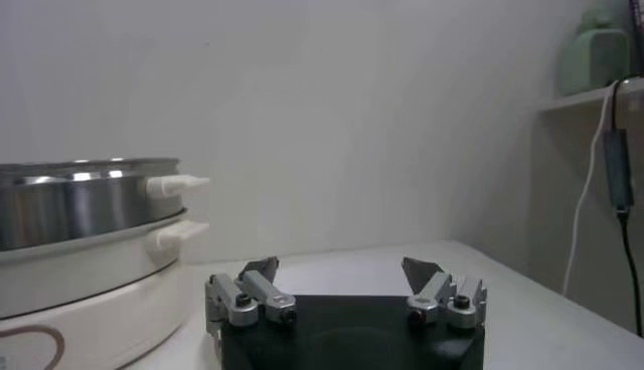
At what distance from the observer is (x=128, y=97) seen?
0.676m

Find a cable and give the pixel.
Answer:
[614, 151]

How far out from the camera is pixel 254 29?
2.230ft

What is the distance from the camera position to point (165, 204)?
40.2 centimetres

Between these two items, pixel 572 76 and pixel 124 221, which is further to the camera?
pixel 572 76

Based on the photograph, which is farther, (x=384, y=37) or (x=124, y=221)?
(x=384, y=37)

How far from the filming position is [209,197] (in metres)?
0.703

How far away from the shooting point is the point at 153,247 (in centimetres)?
37.1

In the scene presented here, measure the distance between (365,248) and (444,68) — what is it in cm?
43.0

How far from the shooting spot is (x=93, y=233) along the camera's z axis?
320 millimetres

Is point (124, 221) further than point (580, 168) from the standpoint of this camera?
No

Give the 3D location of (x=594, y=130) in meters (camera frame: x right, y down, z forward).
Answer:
(0.620, -0.130, 0.754)

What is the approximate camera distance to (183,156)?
69.2 cm

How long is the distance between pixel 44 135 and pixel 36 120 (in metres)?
0.033

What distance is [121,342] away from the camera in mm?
343

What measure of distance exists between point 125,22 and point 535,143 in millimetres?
925

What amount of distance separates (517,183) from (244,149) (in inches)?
24.54

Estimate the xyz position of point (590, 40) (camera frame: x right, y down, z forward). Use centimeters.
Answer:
(54.6, -30.1, 67.4)
